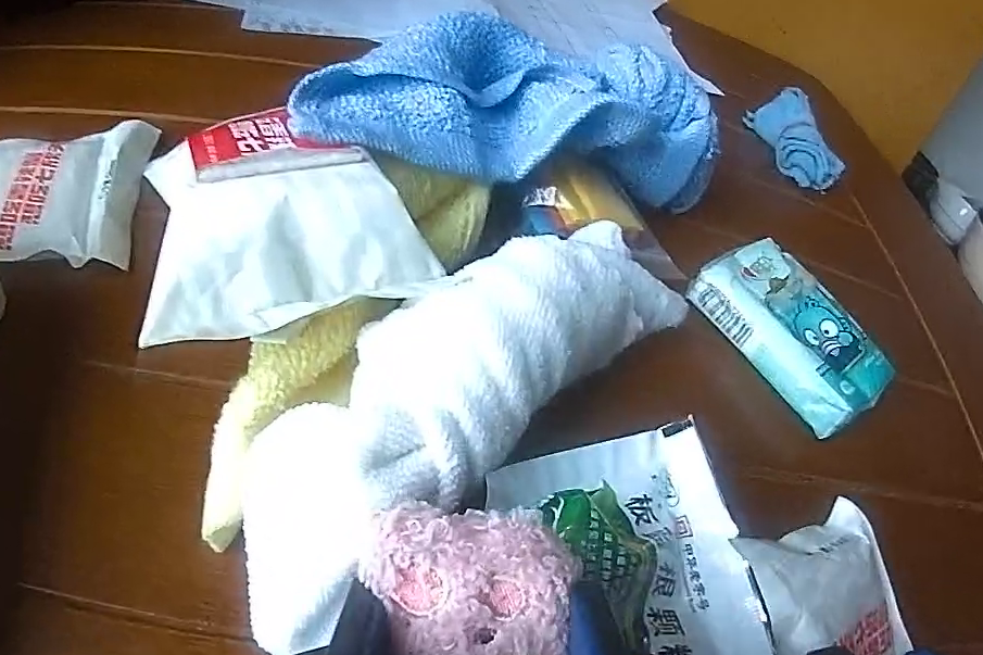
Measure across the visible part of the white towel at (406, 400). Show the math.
Real size ≈ 3.9 cm
Edges: (357, 346), (478, 479)
Apparent size = √((478 - 357)² + (479 - 346)²) = 180 px
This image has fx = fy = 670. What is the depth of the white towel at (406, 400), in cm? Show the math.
Depth = focal length × real size / apparent size = 670 × 3.9 / 180 = 14.5 cm
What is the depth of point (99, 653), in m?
0.120
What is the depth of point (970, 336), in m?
0.320
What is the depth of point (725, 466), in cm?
19.8
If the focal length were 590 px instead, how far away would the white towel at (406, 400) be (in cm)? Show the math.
Depth = focal length × real size / apparent size = 590 × 3.9 / 180 = 12.8 cm
